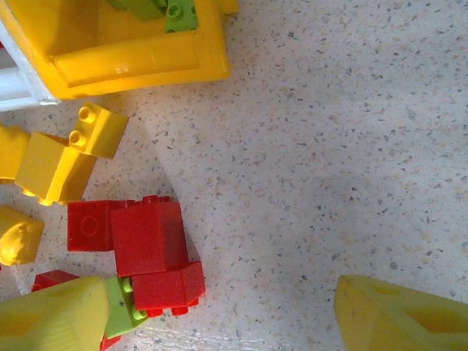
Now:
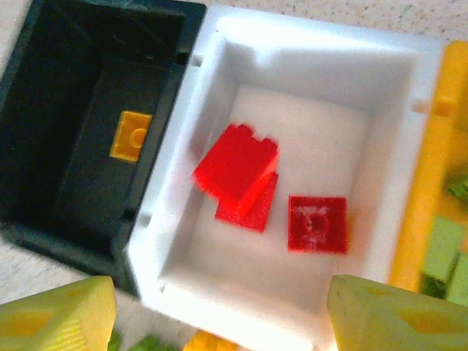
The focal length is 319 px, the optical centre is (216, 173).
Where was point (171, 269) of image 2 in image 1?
out of view
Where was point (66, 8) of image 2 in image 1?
out of view
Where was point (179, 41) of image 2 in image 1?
out of view
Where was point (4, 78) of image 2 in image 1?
out of view
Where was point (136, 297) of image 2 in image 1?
out of view
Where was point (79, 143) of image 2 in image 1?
out of view
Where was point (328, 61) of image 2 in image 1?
out of view
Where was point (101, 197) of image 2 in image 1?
out of view
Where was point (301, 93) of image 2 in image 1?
out of view
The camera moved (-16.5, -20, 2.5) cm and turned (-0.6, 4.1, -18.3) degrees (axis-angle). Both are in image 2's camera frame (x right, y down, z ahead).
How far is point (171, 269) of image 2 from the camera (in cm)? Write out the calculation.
Same point in image 1: out of view, so can't triangulate
Estimated depth ≈ 20.5 cm
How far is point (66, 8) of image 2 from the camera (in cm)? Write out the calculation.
Same point in image 1: out of view, so can't triangulate
Estimated depth ≈ 21.0 cm
